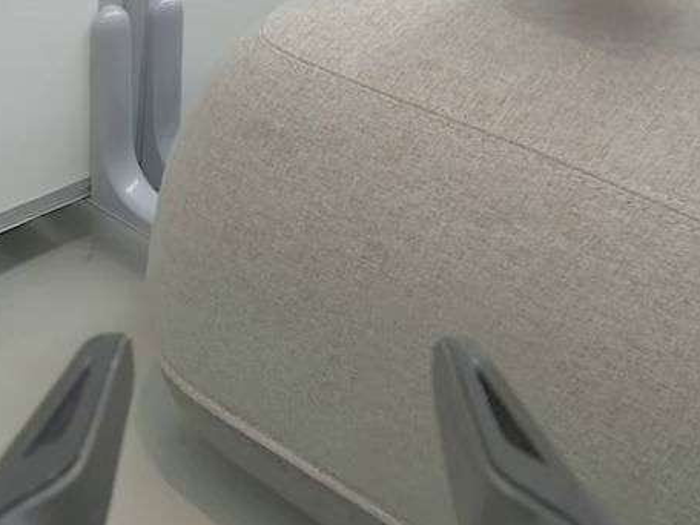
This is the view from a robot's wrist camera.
- Camera distance of the spot at pixel (194, 112) in inches? Reply in plain English.
- Measured from the camera, the spot at pixel (194, 112) is 16.3 inches away.
- Is it the spot at pixel (533, 204) or the spot at pixel (441, 0) that's farther from the camera? Reply in plain English.
- Given the spot at pixel (533, 204) and the spot at pixel (441, 0), the farther one from the lens is the spot at pixel (441, 0).
- Could you work out the distance between the spot at pixel (441, 0) and the spot at pixel (544, 261) in inches? Reply in plain English.
- The spot at pixel (441, 0) and the spot at pixel (544, 261) sit about 6.4 inches from each other.
